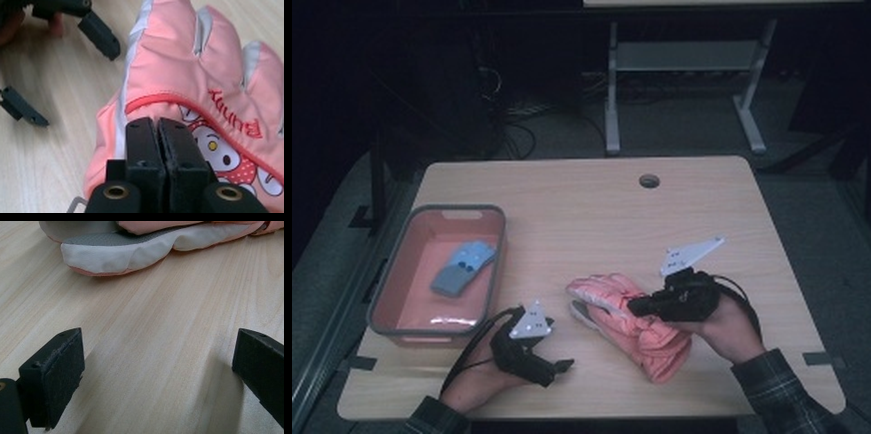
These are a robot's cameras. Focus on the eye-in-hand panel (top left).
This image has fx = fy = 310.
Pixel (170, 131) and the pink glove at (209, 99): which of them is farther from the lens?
the pink glove at (209, 99)
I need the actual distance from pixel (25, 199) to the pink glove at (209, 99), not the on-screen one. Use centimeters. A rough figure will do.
14 cm
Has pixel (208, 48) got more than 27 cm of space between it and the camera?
no
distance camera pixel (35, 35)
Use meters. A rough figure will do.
0.30 m
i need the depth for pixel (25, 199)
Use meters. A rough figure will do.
0.20 m
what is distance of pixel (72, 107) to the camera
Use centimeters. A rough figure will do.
24 cm
